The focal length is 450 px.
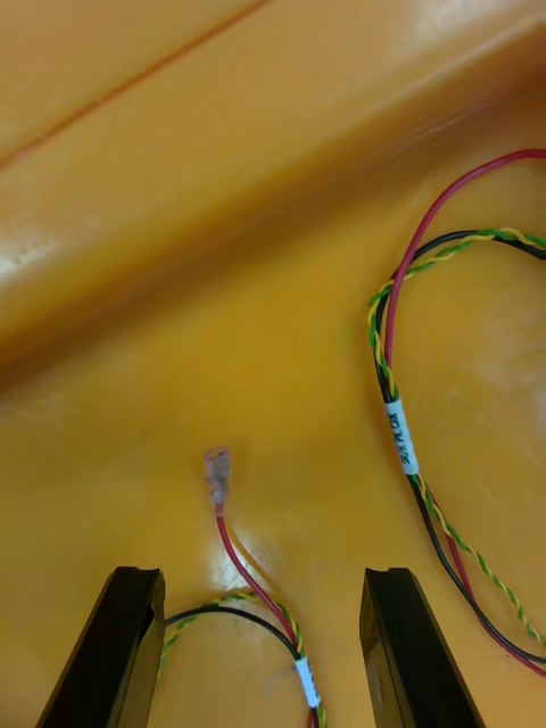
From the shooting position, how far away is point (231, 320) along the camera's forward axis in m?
0.121

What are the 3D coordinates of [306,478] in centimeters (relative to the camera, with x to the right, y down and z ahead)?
(1.3, 3.5, 13.6)

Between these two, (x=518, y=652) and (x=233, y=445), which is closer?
(x=233, y=445)

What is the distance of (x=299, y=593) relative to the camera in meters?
0.149

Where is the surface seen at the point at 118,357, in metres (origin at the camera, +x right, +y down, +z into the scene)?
(-0.040, -0.002, 0.123)

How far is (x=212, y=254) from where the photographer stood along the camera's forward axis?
4.54 inches

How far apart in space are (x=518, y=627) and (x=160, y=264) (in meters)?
0.167

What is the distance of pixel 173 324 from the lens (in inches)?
4.76

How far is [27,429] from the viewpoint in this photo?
0.129 m

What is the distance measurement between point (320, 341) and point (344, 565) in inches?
2.99

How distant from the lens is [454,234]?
0.112 metres

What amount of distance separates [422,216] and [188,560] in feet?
0.404

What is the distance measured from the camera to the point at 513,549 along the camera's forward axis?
0.144 meters

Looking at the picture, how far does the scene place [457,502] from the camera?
138 mm

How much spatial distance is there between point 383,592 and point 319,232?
84 mm

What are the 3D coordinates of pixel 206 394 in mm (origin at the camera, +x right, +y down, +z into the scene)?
(-16, 9, 127)

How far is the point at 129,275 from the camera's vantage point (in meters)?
0.113

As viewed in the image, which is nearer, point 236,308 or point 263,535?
point 236,308

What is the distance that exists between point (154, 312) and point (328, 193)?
0.177 ft

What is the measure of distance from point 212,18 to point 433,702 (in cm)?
13.9

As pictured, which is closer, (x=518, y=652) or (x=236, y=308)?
(x=236, y=308)
